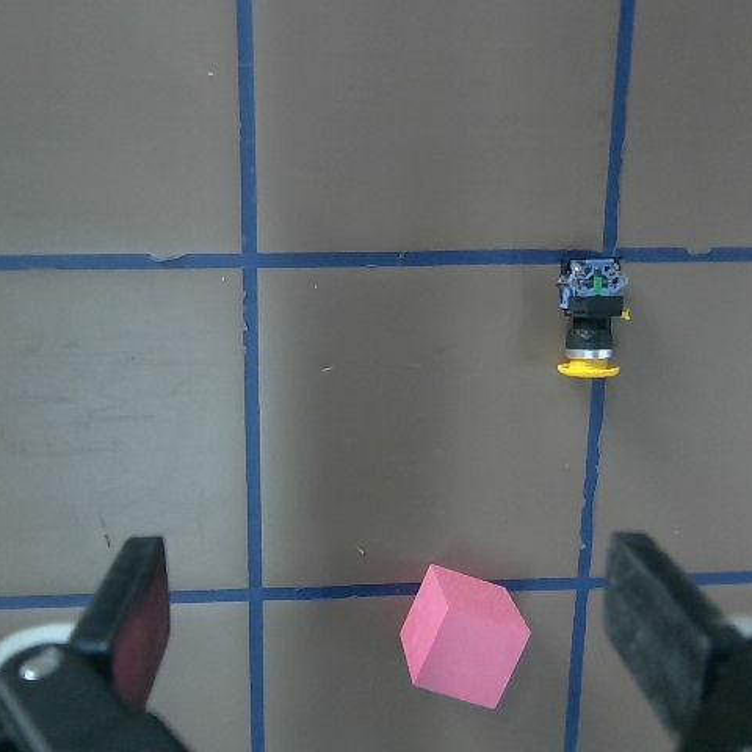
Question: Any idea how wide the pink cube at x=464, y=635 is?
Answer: about 3.2 inches

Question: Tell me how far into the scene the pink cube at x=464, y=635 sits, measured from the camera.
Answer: about 18.3 inches

